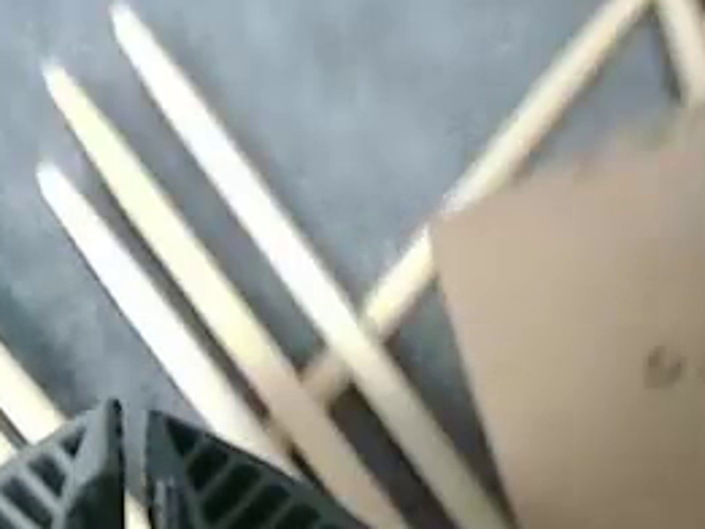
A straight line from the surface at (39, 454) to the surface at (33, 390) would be 43 mm long.
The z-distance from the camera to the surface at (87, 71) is 172 mm.
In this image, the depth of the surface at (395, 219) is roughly 171 mm.
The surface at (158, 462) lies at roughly 121 mm from the camera.
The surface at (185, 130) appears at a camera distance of 170 mm.
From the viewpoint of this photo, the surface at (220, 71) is 174 mm away.
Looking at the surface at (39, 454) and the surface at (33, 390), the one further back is the surface at (33, 390).
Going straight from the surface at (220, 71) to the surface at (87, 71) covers 19 mm.
